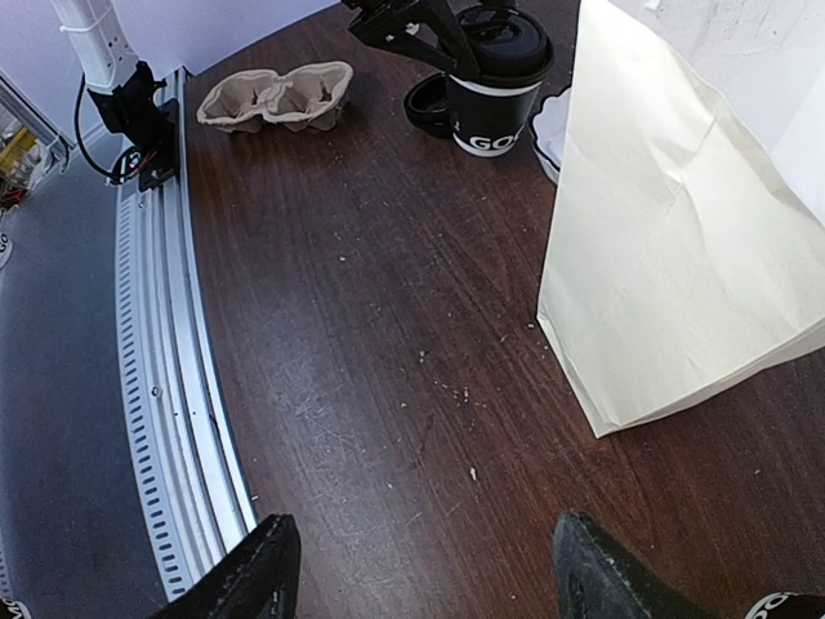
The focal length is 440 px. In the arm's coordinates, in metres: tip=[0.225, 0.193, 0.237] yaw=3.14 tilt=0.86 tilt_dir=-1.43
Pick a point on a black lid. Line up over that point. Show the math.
Black lid: pixel (511, 45)
Going straight down, the gripper lands at: (477, 509)
Offset right in the picture ~ 0.056 m
Offset up in the picture ~ 0.289 m
Picture right, in the arm's axes = (cos(yaw), sin(yaw)) = (cos(3.14), sin(3.14)) = (-1.000, 0.002)
Picture up, in the arm's axes = (-sin(yaw), cos(yaw)) = (-0.002, -1.000)
Move = offset right * picture right + offset up * picture up = 0.056 * (-1.000, 0.002) + 0.289 * (-0.002, -1.000) = (-0.057, -0.289) m
Target = tip + move = (0.225, 0.193) + (-0.057, -0.289) = (0.168, -0.096) m
Distance to move = sqrt((-0.057)**2 + (-0.289)**2) = 0.295 m
Lined up already (within 0.02 m)? 0.295 >= 0.02, so no
